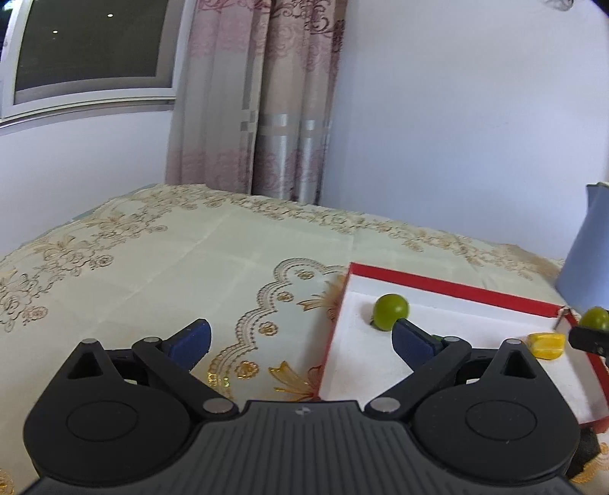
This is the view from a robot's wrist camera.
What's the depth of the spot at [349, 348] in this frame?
Approx. 234 millimeters

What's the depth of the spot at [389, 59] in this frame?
Approx. 934 millimeters

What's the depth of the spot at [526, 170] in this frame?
Approx. 769 millimeters

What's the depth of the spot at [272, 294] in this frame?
Approx. 296 millimeters

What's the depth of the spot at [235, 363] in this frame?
Approx. 208 millimeters

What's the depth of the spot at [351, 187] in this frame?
Approx. 1226 millimeters

